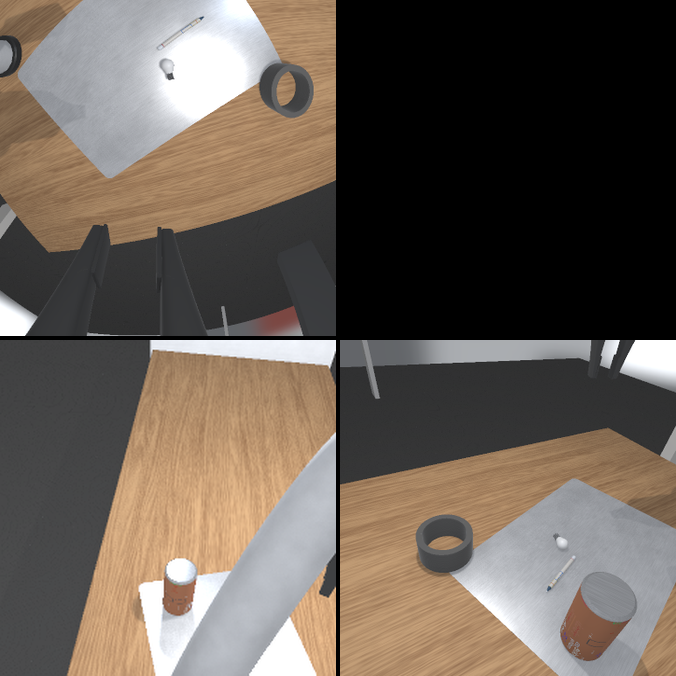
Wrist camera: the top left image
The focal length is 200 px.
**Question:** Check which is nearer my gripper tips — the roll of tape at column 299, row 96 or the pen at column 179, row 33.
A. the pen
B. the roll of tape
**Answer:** A

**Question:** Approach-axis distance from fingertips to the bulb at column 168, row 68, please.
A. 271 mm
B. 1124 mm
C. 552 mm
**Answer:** A

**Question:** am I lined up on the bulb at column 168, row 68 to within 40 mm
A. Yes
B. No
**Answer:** B

